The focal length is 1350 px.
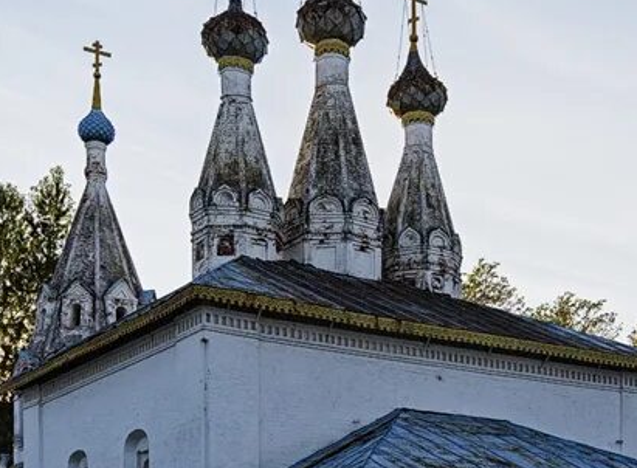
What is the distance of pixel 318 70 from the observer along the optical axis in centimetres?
2843

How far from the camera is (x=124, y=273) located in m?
32.4

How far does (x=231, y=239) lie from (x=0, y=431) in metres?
16.9

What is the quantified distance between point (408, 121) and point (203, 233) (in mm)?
6255

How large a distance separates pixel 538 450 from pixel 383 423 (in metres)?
2.45

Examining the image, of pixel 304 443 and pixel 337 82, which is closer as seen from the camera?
pixel 304 443

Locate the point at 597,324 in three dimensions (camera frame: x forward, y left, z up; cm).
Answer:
(4187, -866, -282)

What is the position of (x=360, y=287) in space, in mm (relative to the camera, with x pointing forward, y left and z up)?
(24214, -750, -960)

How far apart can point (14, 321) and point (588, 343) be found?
71.5 feet

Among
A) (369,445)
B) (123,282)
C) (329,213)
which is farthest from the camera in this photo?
(123,282)

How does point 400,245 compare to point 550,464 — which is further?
point 400,245

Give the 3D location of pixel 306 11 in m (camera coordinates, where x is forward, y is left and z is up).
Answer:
(28.26, 0.26, 4.61)

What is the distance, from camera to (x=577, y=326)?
41.5 meters

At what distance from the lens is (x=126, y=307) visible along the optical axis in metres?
31.9

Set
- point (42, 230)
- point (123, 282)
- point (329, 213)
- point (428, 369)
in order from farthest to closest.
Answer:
1. point (42, 230)
2. point (123, 282)
3. point (329, 213)
4. point (428, 369)

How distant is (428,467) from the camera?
715 inches

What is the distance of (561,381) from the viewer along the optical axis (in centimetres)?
2380

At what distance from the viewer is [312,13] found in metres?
28.1

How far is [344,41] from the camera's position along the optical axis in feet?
93.4

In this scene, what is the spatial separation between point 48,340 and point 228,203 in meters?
7.66

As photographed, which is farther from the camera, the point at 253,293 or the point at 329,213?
the point at 329,213

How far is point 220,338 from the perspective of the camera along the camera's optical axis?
66.3ft

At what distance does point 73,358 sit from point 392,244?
318 inches
